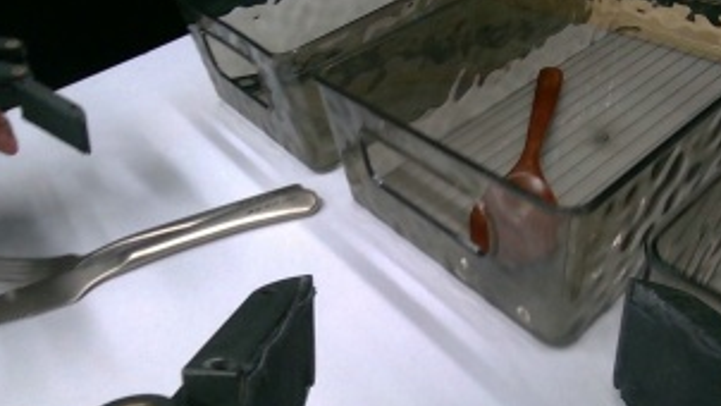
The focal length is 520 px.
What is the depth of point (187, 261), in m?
0.278
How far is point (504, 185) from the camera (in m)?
0.169
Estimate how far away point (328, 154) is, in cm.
30.3
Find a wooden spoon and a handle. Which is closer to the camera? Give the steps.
Wooden spoon: at (512, 230), depth ≈ 18.4 cm
Handle: at (290, 204), depth ≈ 28.7 cm
Depths: 18.4 < 28.7
Closer to the camera: wooden spoon
